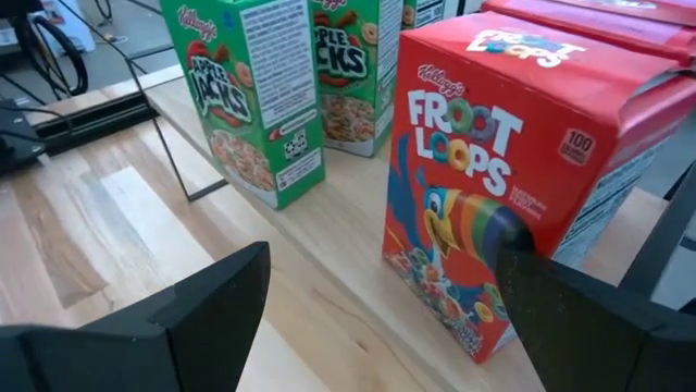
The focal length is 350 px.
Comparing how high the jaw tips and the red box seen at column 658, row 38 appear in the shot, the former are lower.
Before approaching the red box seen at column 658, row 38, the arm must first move 3 inches to the right and 3 inches up.
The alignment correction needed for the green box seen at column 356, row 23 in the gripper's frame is 0 inches to the left and 3 inches up.
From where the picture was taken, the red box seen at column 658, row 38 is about 4 inches away.
